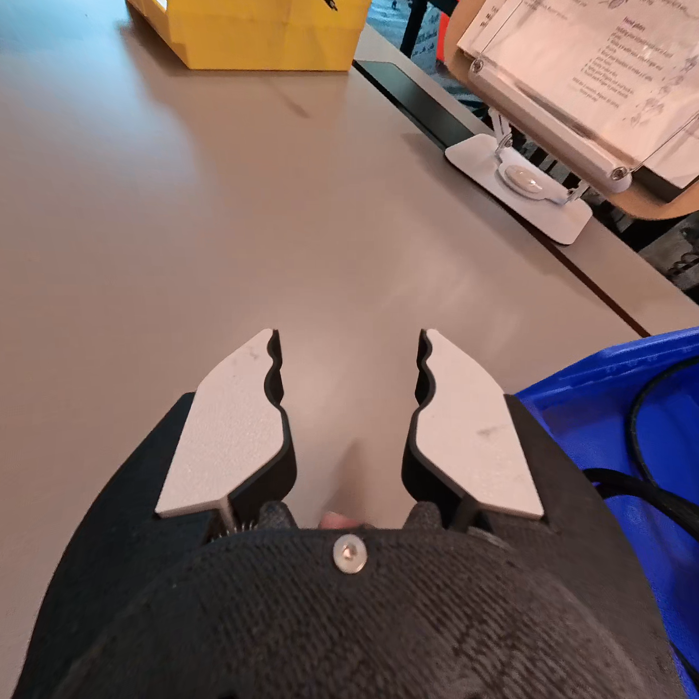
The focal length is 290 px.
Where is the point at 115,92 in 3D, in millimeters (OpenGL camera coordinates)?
(-243, 267, -305)

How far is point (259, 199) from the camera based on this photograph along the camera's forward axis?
28.7cm

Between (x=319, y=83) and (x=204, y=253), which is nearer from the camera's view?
(x=204, y=253)

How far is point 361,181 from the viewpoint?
347 mm

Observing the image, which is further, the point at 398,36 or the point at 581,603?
the point at 398,36

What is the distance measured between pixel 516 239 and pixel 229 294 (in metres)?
0.36

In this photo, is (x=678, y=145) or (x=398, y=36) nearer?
(x=678, y=145)

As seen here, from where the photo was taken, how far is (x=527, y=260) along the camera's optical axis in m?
0.36

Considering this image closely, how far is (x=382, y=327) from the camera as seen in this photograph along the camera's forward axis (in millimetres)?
252

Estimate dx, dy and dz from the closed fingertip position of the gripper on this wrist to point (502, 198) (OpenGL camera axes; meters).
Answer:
(0.213, 0.202, -0.265)

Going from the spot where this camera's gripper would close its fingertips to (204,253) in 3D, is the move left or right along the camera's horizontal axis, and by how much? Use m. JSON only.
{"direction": "left", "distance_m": 0.119}

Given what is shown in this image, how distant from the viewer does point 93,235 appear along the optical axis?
0.721ft

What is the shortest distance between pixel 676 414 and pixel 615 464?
123 millimetres

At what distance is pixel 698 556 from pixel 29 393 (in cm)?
46.4

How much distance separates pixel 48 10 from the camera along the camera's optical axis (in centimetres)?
34.1

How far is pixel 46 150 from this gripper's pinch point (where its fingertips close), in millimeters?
315

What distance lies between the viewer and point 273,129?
349 millimetres

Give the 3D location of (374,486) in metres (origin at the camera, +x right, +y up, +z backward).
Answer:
(0.016, -0.088, -0.188)

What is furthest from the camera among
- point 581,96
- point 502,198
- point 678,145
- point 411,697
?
point 502,198

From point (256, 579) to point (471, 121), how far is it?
694 millimetres

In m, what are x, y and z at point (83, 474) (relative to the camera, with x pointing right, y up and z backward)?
(-0.138, -0.065, -0.153)

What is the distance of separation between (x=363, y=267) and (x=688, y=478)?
1.129ft

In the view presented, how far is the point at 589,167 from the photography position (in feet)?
0.98

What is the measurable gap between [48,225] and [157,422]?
0.574ft

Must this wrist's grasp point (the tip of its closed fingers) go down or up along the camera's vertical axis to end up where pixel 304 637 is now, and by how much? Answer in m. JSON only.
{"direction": "down", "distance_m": 0.048}

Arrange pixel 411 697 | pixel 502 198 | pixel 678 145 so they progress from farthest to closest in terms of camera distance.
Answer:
1. pixel 502 198
2. pixel 678 145
3. pixel 411 697

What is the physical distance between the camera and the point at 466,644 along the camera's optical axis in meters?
0.04
